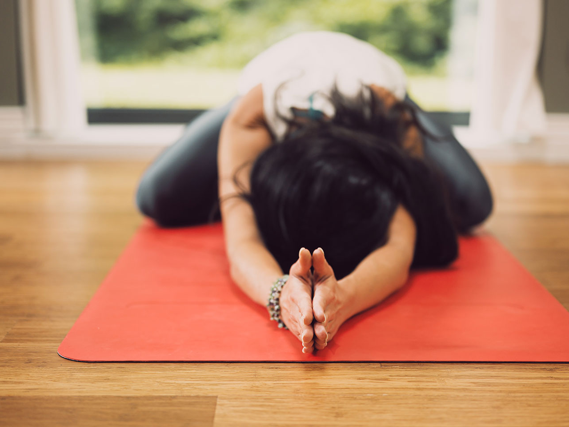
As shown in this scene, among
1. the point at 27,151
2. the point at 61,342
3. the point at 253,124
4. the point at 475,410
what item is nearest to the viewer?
the point at 475,410

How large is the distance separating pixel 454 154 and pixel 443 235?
0.49 metres

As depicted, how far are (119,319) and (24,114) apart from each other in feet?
7.40

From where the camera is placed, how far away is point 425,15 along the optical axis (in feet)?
11.4

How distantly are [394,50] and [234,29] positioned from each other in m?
1.08

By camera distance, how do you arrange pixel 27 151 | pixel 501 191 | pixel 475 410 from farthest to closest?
1. pixel 27 151
2. pixel 501 191
3. pixel 475 410

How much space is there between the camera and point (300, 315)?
96cm

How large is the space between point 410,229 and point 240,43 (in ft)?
9.17

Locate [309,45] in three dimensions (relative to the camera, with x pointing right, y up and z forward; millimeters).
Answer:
(76, 504, 1676)

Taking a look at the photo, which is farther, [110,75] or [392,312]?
[110,75]

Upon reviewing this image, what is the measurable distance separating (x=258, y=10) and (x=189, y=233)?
7.84 feet

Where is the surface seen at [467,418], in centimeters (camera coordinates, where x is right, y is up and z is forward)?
(28, -31, 83)

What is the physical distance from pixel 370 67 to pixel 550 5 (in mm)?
1748

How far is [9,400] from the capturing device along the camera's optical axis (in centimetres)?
90

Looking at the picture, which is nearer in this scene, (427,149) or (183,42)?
(427,149)

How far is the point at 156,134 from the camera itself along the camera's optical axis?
10.4 feet

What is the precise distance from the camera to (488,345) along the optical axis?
1037mm

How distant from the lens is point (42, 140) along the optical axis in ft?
10.0

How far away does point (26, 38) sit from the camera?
2.88 m

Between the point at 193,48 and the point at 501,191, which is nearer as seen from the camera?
the point at 501,191

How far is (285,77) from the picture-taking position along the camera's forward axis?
1570mm

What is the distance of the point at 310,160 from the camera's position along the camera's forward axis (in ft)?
4.25

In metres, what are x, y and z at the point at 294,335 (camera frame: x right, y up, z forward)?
(0.02, -0.23, 1.05)
